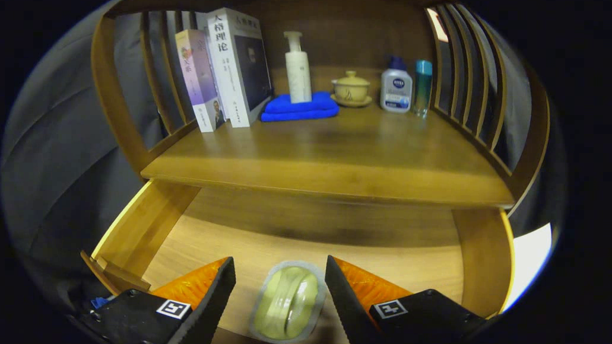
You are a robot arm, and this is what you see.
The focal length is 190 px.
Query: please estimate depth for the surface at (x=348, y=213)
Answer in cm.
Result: 27.9 centimeters.
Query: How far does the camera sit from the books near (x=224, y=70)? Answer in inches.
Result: 9.7 inches.
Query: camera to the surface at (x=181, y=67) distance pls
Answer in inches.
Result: 8.9 inches.
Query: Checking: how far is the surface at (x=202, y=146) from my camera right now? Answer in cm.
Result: 26.9 centimeters.
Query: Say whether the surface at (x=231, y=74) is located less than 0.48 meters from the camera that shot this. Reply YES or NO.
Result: YES.
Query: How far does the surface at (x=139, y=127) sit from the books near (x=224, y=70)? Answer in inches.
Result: 24.1 inches.
